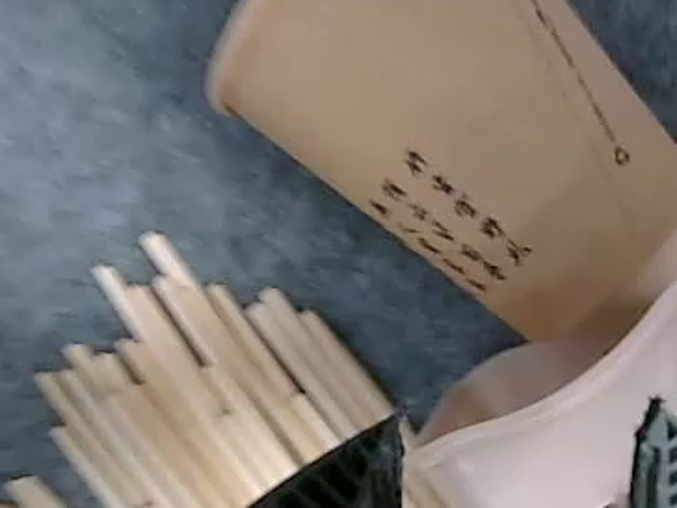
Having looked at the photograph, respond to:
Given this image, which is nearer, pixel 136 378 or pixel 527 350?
pixel 527 350

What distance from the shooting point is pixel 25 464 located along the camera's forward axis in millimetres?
267

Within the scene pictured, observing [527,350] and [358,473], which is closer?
[358,473]

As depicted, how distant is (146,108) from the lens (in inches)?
9.56

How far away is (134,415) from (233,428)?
1.22 inches

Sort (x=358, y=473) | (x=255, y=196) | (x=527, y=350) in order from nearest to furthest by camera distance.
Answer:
(x=358, y=473), (x=527, y=350), (x=255, y=196)

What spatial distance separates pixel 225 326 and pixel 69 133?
70mm

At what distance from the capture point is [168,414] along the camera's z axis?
245mm

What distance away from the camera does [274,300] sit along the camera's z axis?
234 mm

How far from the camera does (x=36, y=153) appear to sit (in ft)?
0.834

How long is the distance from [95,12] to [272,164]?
0.209 feet

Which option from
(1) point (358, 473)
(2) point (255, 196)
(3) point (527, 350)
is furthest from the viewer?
(2) point (255, 196)

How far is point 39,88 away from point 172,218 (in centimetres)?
5.2

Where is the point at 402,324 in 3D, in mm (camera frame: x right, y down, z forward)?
(17, 19, 226)

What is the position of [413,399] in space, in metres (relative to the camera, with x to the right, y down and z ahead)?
(0.020, 0.040, 0.227)

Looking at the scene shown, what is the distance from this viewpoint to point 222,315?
238mm

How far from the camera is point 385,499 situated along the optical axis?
12.2 cm

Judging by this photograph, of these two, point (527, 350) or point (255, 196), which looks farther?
point (255, 196)

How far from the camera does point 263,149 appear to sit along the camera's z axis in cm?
23.4

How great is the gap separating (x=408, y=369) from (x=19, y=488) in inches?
5.06

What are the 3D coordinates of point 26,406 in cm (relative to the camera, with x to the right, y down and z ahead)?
(-9.3, 4.6, 26.4)

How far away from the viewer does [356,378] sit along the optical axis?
22.8 cm

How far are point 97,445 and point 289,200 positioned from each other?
0.311ft
